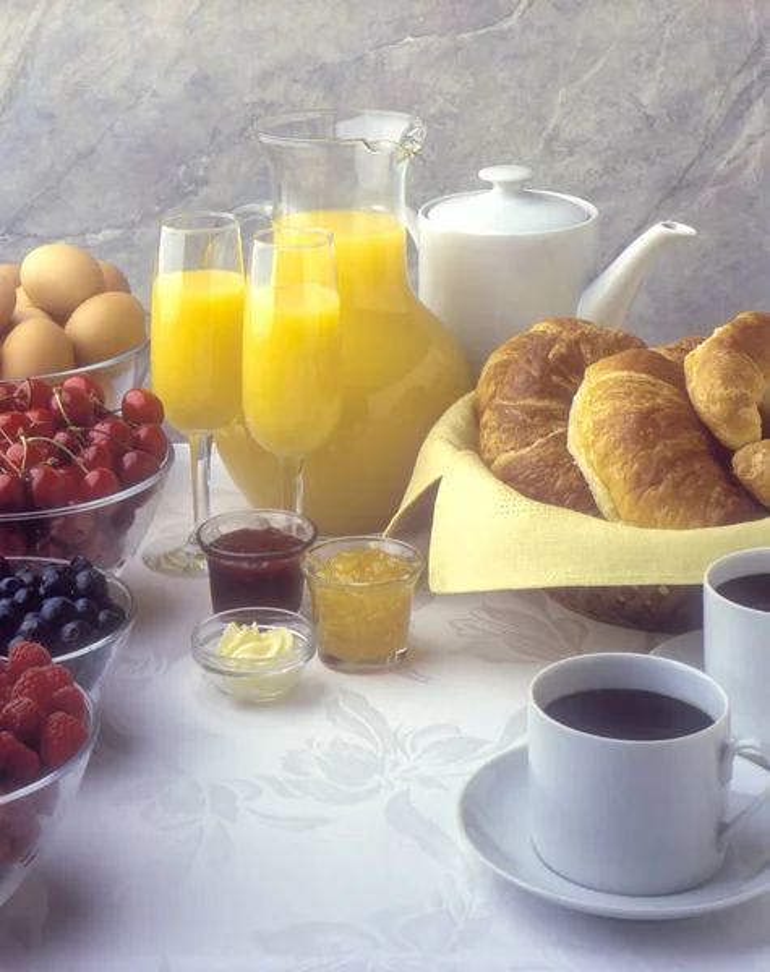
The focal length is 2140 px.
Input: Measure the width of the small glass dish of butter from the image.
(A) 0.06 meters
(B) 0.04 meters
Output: A
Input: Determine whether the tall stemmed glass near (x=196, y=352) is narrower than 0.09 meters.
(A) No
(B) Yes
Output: B
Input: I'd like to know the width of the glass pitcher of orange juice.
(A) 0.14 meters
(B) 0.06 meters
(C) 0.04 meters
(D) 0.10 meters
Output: A
